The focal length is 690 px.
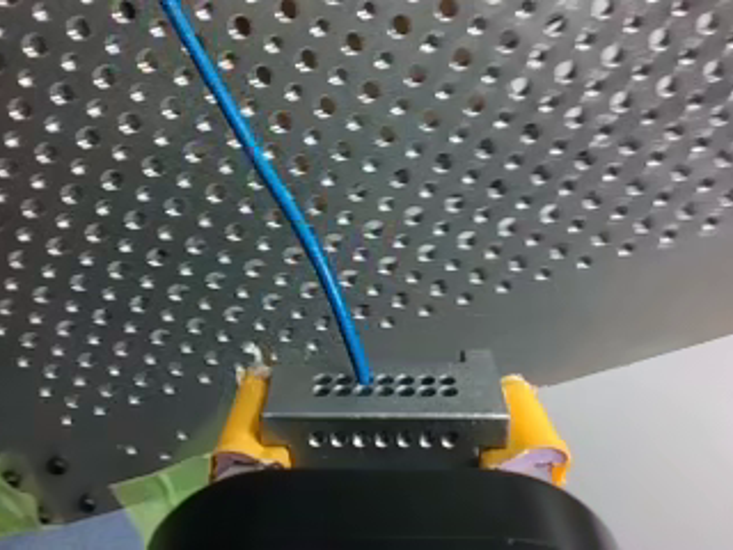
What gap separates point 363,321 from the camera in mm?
344

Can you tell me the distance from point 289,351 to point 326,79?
5.44 inches

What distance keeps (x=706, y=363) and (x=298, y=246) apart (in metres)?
0.223

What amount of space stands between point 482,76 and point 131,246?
6.95 inches

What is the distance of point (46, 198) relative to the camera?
0.311 metres

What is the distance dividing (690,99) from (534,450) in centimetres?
23.9

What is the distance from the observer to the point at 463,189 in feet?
1.028

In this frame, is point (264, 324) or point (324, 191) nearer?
point (324, 191)

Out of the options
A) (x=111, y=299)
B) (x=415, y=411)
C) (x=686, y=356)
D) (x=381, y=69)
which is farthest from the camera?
(x=686, y=356)

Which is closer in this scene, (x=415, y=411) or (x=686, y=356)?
(x=415, y=411)

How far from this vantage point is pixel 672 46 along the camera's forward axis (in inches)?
11.32

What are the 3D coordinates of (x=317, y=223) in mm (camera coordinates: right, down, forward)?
(-23, -24, 320)

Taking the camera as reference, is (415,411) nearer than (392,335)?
Yes

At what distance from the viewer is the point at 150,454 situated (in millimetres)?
382

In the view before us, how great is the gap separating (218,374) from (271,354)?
1.20 inches

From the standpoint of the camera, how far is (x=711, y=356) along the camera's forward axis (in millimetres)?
360

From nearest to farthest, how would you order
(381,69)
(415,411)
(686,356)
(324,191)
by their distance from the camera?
1. (415,411)
2. (381,69)
3. (324,191)
4. (686,356)

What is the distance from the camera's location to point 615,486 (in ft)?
1.323

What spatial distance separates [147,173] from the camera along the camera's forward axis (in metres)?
0.307

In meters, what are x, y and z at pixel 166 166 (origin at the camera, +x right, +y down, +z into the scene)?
(-0.088, -0.048, 0.305)

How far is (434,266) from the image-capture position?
331 millimetres

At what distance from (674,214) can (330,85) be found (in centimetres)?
16.9

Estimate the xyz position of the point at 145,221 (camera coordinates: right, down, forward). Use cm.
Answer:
(-10.1, -2.5, 31.9)
